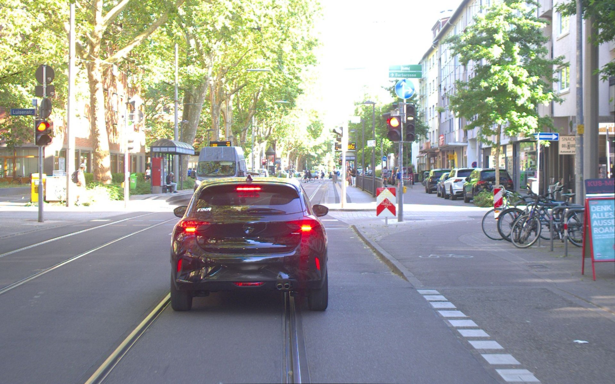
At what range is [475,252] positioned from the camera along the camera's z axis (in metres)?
19.3

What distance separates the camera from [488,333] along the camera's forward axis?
34.5ft

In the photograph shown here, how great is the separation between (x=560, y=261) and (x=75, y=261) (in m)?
8.01

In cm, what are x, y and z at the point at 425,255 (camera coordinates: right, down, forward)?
(203, 114, 1861)

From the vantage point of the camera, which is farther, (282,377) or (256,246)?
(256,246)

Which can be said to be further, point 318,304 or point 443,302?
point 443,302

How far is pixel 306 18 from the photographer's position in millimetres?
73944

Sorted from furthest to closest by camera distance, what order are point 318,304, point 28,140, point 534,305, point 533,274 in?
1. point 28,140
2. point 533,274
3. point 534,305
4. point 318,304

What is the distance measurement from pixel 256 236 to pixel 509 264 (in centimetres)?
710

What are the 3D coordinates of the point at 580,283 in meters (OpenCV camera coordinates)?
(3.76, 1.29, 15.02)

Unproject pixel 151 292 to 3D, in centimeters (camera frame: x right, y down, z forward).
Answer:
(-192, 129, 1363)

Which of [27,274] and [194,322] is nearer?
[194,322]

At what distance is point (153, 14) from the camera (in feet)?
183

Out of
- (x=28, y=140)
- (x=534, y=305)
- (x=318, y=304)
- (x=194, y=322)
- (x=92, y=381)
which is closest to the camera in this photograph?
(x=92, y=381)

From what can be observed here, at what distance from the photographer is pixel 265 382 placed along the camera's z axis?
26.2 ft

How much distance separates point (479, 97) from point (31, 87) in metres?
31.2

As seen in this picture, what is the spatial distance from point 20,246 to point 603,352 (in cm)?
1498

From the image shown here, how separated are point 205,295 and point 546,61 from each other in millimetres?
37312

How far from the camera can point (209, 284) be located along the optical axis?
36.3 feet

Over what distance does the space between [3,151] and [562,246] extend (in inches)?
2140

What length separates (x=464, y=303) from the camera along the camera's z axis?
42.0 feet

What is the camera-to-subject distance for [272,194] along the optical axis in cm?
1156

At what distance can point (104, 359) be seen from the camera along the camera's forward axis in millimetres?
8892
